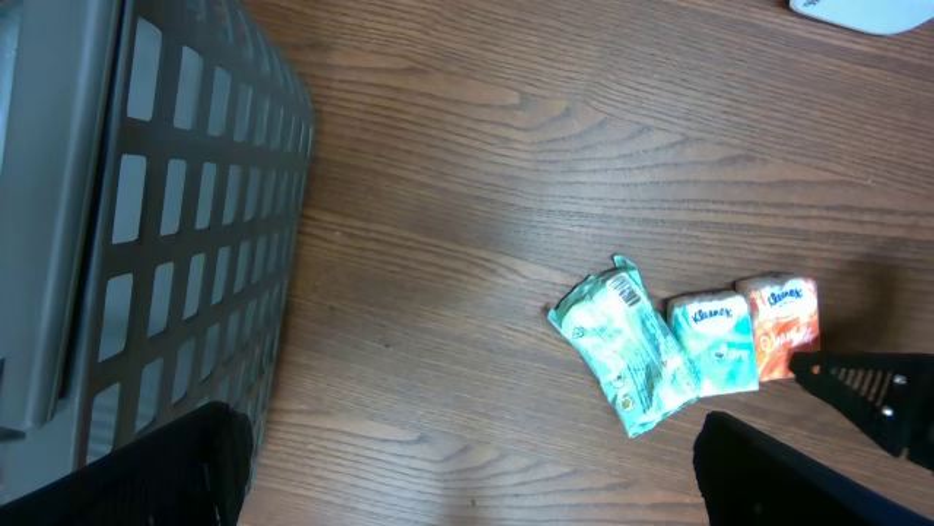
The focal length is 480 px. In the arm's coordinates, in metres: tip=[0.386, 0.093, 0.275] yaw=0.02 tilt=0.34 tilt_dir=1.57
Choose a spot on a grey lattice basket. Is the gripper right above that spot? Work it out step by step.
Grey lattice basket: pixel (190, 183)
Where the gripper would land: (466, 265)
Error right in the image ≈ -0.098 m
Error up in the image ≈ 0.053 m
Image right, in the arm's axes = (cos(yaw), sin(yaw)) = (cos(0.02), sin(0.02)) = (1.000, 0.020)
Image up, in the arm's axes = (-sin(yaw), cos(yaw)) = (-0.020, 1.000)
Move = error right · image right + error up · image up = -0.098 · (1.000, 0.020) + 0.053 · (-0.020, 1.000) = (-0.099, 0.051) m
Target = tip + move = (0.386, 0.093) + (-0.099, 0.051) = (0.287, 0.144) m
Length of the move = √((-0.099)² + 0.051²) = 0.111 m
Lined up (within 0.02 m)? 0.111 ≥ 0.02, so no
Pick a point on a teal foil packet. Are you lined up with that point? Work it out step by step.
Teal foil packet: pixel (604, 316)
Where the gripper would land: (466, 265)
Error right in the image ≈ 0.104 m
Error up in the image ≈ -0.035 m
Image right, in the arm's axes = (cos(yaw), sin(yaw)) = (cos(0.02), sin(0.02)) = (1.000, 0.020)
Image up, in the arm's axes = (-sin(yaw), cos(yaw)) = (-0.020, 1.000)
Move = error right · image right + error up · image up = 0.104 · (1.000, 0.020) + (-0.035) · (-0.020, 1.000) = (0.105, -0.033) m
Target = tip + move = (0.386, 0.093) + (0.105, -0.033) = (0.491, 0.060) m
Length of the move = √(0.105² + (-0.033)²) = 0.110 m
Lined up (within 0.02 m)? 0.110 ≥ 0.02, so no
